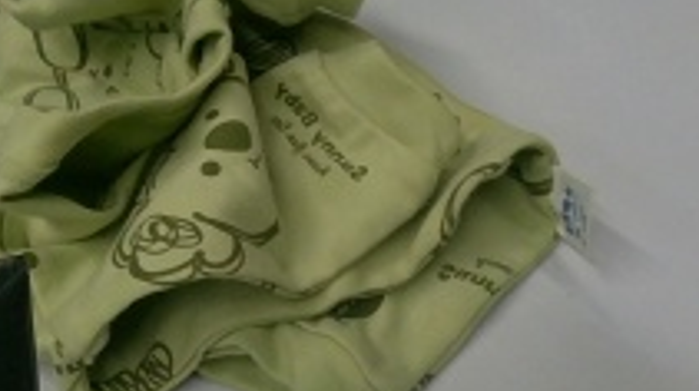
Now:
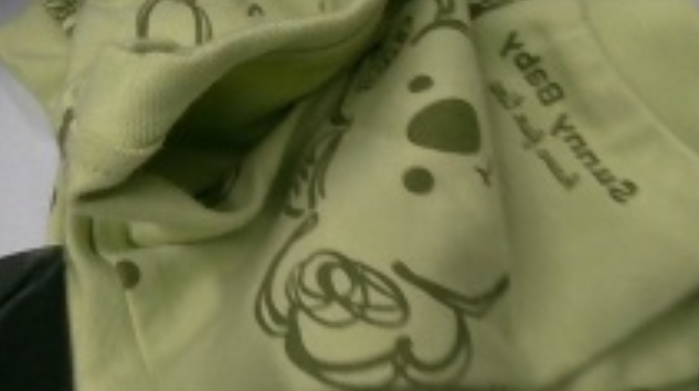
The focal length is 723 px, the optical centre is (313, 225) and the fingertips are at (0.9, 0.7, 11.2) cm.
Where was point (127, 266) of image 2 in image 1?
[29, 255]
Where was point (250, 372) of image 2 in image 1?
[109, 291]
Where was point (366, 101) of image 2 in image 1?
[185, 135]
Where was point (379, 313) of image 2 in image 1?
[184, 240]
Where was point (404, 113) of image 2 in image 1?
[203, 133]
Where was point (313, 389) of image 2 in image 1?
[146, 289]
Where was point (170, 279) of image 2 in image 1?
[61, 264]
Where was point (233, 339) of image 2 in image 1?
[99, 278]
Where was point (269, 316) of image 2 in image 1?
[120, 258]
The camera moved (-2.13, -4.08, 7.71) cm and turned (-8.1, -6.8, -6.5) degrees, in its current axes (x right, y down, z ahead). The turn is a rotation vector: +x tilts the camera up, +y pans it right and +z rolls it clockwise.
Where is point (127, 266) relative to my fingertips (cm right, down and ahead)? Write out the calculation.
In image 1: (29, 255)
Lens distortion: small
Without the rotation = (29, 255) rotated by (8.1, 6.8, 6.5) degrees = (127, 127)
Disparity in y = 127 - 266 = -139 px
Pixels from centre = 127 - 225 = -98 px
Depth = (focal length * move down - pixels from centre * move ahead) / disparity = (723 * (-4.08) - (-98) * 7.71) / (-139) = (-2949.84 - (-755.58)) / (-139) = -2194.26 / (-139) = 15.8 cm
Right of the camera = (x - centre x) * depth / focal length = (127 - 313) * 15.8 / 723 = -4.1 cm
Down from the camera = (y - centre y) * depth / focal length = (266 - 225) * 15.8 / 723 = 0.9 cm
From the fingertips = (right, down, depth) - fingertips = (-4.1, 0.9, 15.8) - (0.9, 0.7, 11.2) = (-5.0, 0.2, 4.6) cm
Between the fingers? no
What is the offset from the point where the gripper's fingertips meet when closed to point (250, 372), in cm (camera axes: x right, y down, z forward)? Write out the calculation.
In image 1: (109, 291)
Lens distortion: small
Without the rotation = (109, 291) rotated by (8.1, 6.8, 6.5) degrees = (199, 170)
Disparity in y = 170 - 372 = -202 px
Pixels from centre = 170 - 225 = -55 px
Depth = (focal length * move down - pixels from centre * move ahead) / disparity = (723 * (-4.08) - (-55) * 7.71) / (-202) = (-2949.84 - (-424.05)) / (-202) = -2525.79 / (-202) = 12.5 cm
Right of the camera = (x - centre x) * depth / focal length = (250 - 313) * 12.5 / 723 = -1.1 cm
Down from the camera = (y - centre y) * depth / focal length = (372 - 225) * 12.5 / 723 = 2.5 cm
From the fingertips = (right, down, depth) - fingertips = (-1.1, 2.5, 12.5) - (0.9, 0.7, 11.2) = (-2.0, 1.8, 1.3) cm
Between the fingers? no
